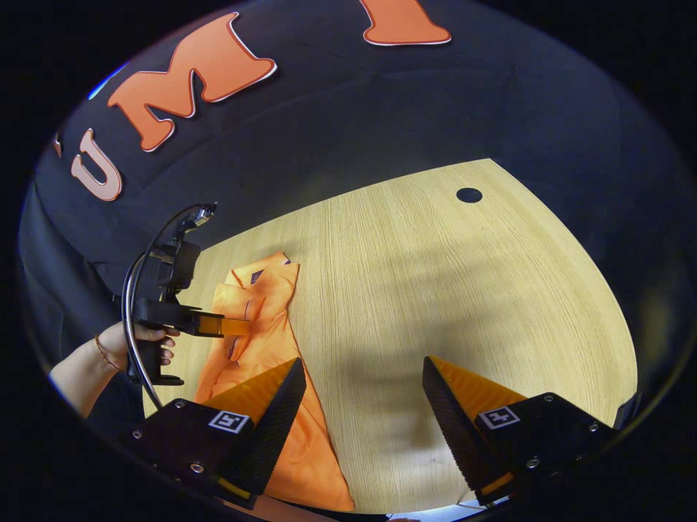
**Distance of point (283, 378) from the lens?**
11.6 cm.

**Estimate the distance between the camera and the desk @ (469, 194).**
41.0 cm.

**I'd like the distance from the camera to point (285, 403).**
9.8 cm.

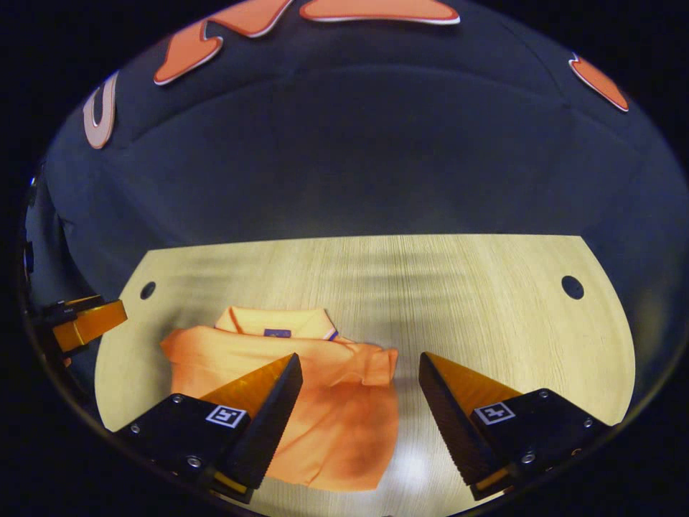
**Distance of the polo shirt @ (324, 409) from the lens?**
19.5 cm.

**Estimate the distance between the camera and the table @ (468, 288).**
29.4 cm.

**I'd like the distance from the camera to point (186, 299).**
35.1 cm.

